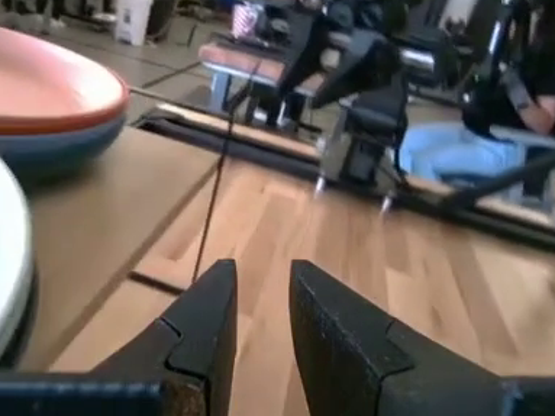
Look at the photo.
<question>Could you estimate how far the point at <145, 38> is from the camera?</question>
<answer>488.5 cm or so.</answer>
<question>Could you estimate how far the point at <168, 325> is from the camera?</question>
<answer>7.0 cm or so.</answer>
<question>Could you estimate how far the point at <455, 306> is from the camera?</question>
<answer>55.2 cm or so.</answer>
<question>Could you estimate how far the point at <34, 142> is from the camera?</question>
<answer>21.2 cm or so.</answer>
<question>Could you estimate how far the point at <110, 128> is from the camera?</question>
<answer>25.4 cm or so.</answer>
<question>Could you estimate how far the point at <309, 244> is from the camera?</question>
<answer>59.0 cm or so.</answer>
